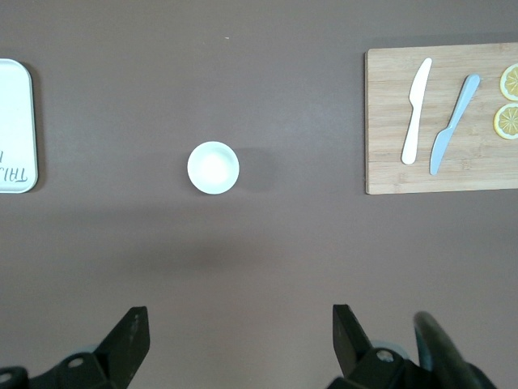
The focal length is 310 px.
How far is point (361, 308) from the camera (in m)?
0.57
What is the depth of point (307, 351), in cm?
57.7
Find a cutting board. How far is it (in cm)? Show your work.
Location: (481, 160)
Edge pixels: (440, 46), (443, 191)
Size in pixels = √((443 − 440)² + (191 − 46)²) = 145 px
Physical size ≈ 23.6 cm
Depth = focal length × physical size / size in pixels = 310 × 23.6 / 145 = 50.5 cm
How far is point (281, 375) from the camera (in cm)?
58.2
